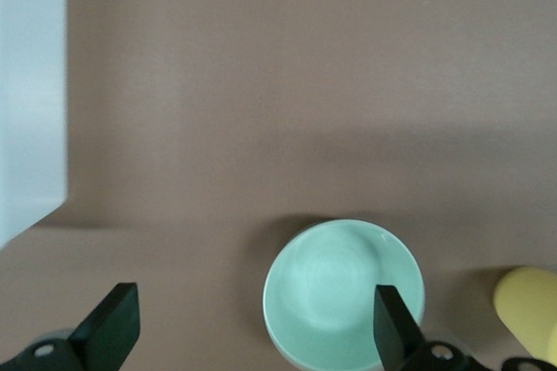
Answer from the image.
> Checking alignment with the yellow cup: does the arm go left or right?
right
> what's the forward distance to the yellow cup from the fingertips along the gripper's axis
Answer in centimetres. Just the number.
10.7
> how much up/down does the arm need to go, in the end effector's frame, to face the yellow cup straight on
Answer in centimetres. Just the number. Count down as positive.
+5.6
